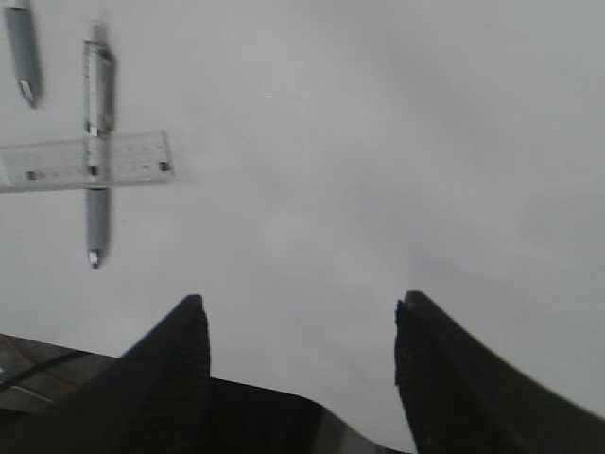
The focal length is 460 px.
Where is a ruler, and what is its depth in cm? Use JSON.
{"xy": [139, 160], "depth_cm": 27.2}
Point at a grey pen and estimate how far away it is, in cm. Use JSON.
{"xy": [20, 24], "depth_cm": 26.6}
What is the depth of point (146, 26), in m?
0.259
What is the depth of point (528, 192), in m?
0.237
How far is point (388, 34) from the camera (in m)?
0.233
